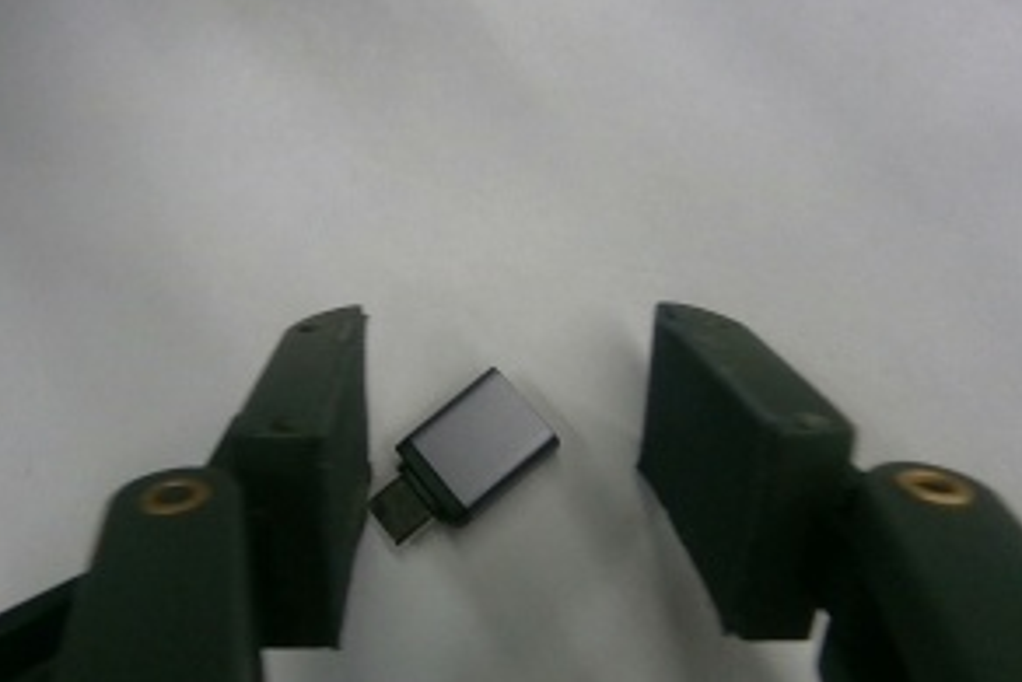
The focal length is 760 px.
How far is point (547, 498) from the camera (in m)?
0.107
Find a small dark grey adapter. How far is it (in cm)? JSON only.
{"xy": [484, 438], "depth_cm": 10.5}
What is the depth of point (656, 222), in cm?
11.8
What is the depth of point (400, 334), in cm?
11.7
